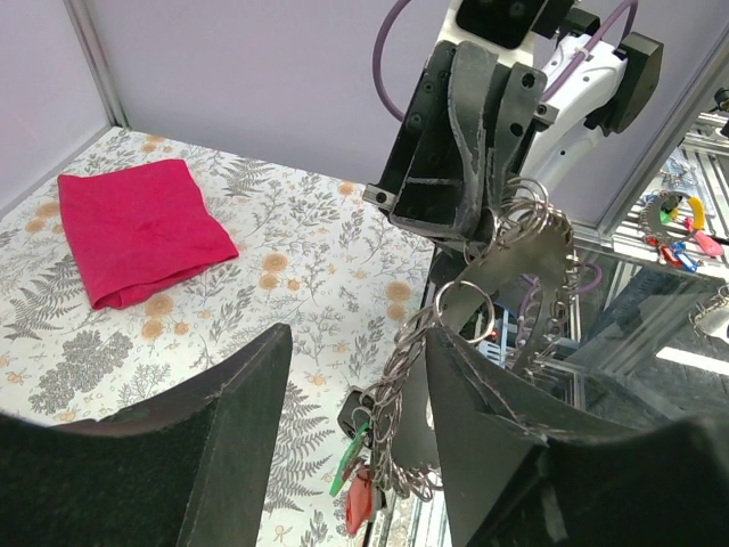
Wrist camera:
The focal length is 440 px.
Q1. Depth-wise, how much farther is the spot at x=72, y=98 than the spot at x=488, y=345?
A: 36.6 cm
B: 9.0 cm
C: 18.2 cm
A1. C

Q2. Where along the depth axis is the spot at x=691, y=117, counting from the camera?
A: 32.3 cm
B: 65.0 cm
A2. B

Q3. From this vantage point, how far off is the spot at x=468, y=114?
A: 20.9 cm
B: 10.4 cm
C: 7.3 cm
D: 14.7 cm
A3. A

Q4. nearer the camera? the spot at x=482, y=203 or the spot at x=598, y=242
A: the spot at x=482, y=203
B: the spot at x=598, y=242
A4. A

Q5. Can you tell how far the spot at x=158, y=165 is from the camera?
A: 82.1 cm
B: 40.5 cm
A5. A

